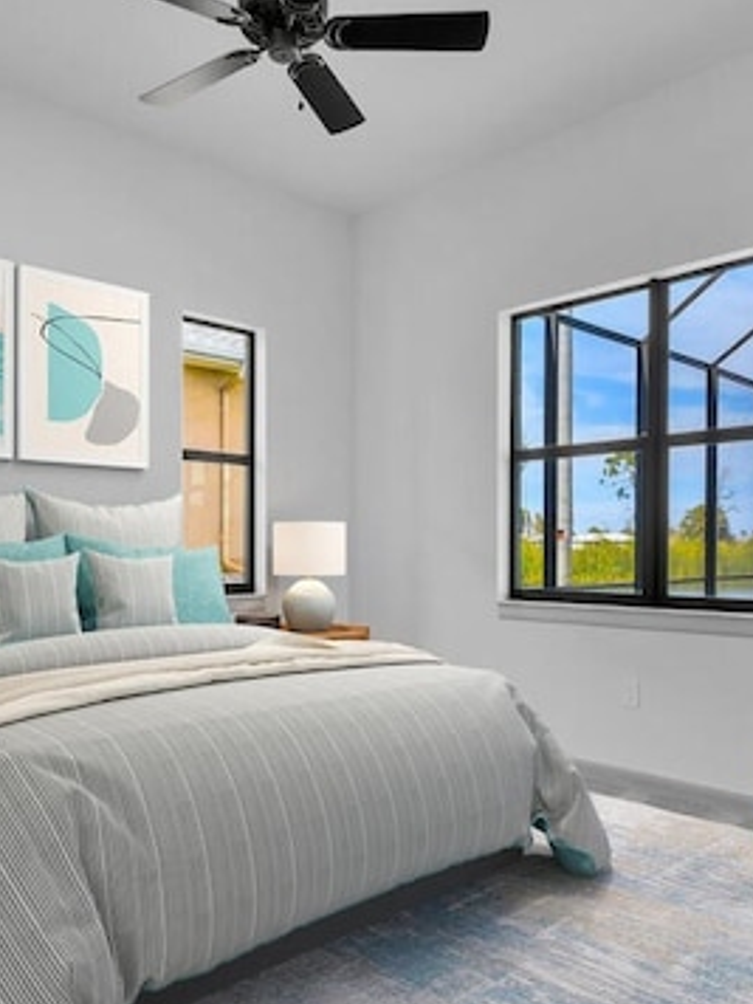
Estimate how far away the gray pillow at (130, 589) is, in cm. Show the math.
Endpoints: (87, 581), (174, 581)
Actual span ≈ 33.0 cm
Apparent span = 174 − 87 = 87 px
Focal length ≈ 910 px
Depth = focal length × actual span ÷ apparent span = 910 × 33.0 ÷ 87 = 345.2 cm
